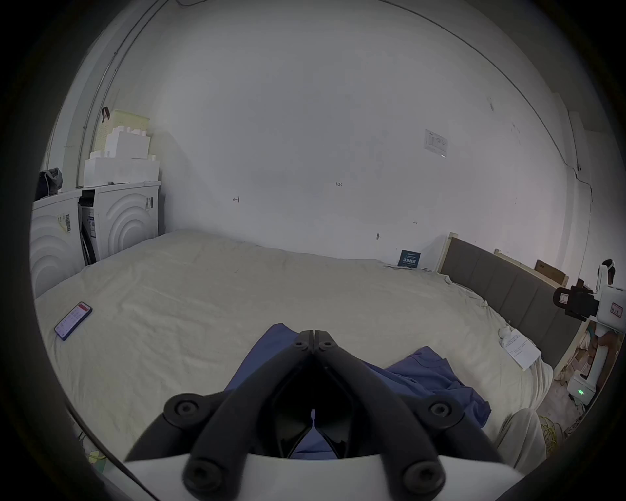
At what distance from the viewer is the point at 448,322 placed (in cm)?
59.9

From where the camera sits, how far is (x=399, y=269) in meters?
1.171

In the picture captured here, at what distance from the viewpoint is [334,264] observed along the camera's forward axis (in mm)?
1057

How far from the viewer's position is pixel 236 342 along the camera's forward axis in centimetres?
40.1

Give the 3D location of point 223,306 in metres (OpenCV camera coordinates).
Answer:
(-0.274, 0.173, 0.512)

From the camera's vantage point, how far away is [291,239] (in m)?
1.230

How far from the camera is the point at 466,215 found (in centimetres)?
120.6

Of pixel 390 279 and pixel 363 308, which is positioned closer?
pixel 363 308

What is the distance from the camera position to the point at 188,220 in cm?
116.5

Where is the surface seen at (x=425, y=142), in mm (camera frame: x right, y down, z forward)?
(813, -789, 1036)

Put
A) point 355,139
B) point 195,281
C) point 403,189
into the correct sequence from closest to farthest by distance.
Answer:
point 195,281 < point 355,139 < point 403,189

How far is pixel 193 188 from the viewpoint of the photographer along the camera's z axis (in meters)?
1.100

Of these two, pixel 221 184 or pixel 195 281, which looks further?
pixel 221 184

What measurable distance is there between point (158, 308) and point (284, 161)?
3.394ft

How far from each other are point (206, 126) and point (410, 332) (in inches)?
64.41

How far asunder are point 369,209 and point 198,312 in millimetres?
1120

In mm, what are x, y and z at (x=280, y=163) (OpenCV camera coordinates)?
(-206, -554, 1082)

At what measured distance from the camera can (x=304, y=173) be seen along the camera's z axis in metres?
1.108

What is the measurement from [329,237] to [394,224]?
478mm

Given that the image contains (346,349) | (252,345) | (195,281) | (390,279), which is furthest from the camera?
(390,279)

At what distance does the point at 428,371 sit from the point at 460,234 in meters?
1.382

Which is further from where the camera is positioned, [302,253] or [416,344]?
[302,253]

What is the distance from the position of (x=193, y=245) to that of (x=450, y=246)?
5.663ft
